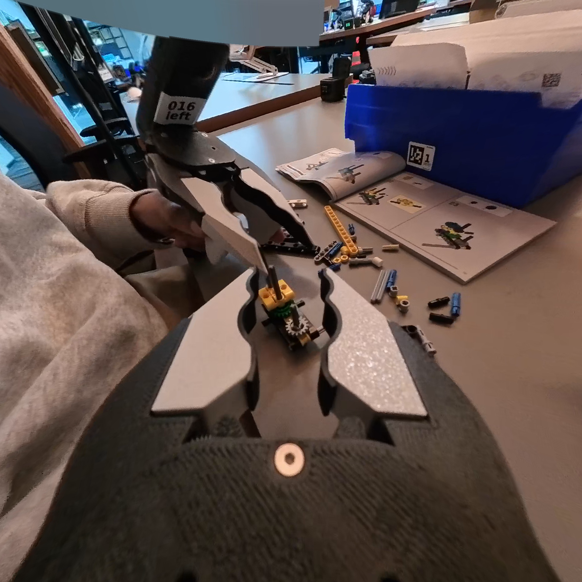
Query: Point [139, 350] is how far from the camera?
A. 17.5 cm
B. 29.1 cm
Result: A
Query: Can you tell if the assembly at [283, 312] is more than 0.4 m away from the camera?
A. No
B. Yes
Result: A
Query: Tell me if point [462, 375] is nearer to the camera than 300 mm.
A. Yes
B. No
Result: A
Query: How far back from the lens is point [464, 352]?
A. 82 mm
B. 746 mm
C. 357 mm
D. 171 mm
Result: D
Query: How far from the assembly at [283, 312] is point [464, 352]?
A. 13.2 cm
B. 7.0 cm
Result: A
